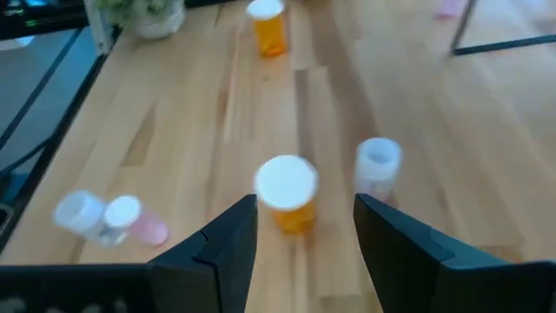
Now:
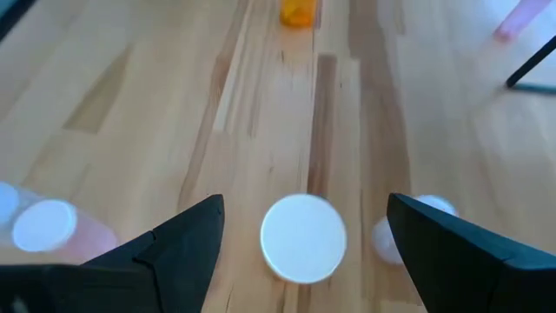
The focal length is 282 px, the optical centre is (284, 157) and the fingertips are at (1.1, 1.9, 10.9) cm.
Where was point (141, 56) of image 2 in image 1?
[163, 105]
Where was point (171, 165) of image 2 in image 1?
[198, 174]
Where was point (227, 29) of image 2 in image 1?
[222, 71]
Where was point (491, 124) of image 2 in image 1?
[443, 86]
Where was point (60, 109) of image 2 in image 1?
[116, 155]
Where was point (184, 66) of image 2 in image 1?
[195, 104]
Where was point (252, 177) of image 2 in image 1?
[257, 168]
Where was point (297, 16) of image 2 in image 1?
[272, 49]
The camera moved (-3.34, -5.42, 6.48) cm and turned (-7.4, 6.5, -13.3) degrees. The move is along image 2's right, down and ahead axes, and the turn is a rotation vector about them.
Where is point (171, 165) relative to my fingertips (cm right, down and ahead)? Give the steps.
Match in image 1: (198, 174)
Lens distortion: small
Without the rotation = (198, 174) rotated by (7.4, -6.5, 13.3) degrees = (164, 113)
Shift in y = 113 - 165 = -52 px
Pixels from centre = 113 - 157 = -44 px
Depth = (focal length * move down - pixels from centre * move ahead) / shift = (282 * (-5.42) - (-44) * 6.48) / (-52) = (-1528.44 - (-285.12)) / (-52) = -1243.32 / (-52) = 23.9 cm
Right of the camera = (x - centre x) * depth / focal length = (171 - 284) * 23.9 / 282 = -9.6 cm
Down from the camera = (y - centre y) * depth / focal length = (165 - 157) * 23.9 / 282 = 0.7 cm
From the fingertips = (right, down, depth) - fingertips = (-9.6, 0.7, 23.9) - (1.1, 1.9, 10.9) = (-10.7, -1.2, 13.0) cm
Between the fingers? no
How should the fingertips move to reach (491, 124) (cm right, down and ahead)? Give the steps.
Match in image 1: (443, 86)
Lens distortion: small
Without the rotation = (443, 86) rotated by (7.4, -6.5, 13.3) degrees = (423, 86)
Shift in x = 423 - 491 = -68 px
Pixels from centre = 423 - 284 = 139 px
Depth = (focal length * move right - pixels from centre * move ahead) / shift = (282 * (-3.34) - 139 * 6.48) / (-68) = (-941.88 - 900.72) / (-68) = -1842.6 / (-68) = 27.1 cm
Right of the camera ≈ 20.2 cm
Down from the camera ≈ -3.2 cm
From the fingertips = (right, down, depth) - fingertips = (20.2, -3.2, 27.1) - (1.1, 1.9, 10.9) = (19.1, -5.1, 16.2) cm
Between the fingers? no
